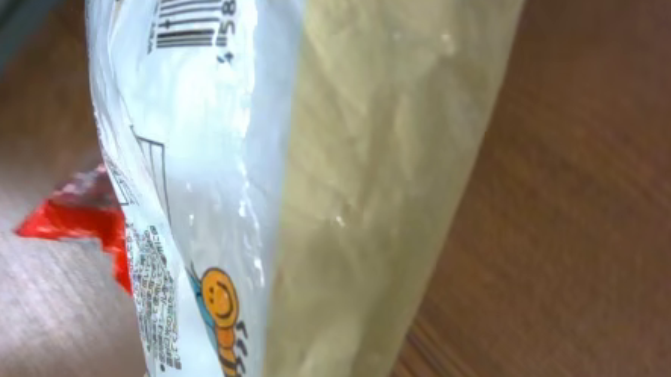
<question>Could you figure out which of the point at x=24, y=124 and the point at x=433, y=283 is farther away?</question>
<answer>the point at x=24, y=124</answer>
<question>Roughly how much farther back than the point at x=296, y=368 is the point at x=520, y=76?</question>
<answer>approx. 25 cm</answer>
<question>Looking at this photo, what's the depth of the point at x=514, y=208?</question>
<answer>approx. 30 cm</answer>
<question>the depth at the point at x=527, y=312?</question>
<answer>approx. 28 cm</answer>
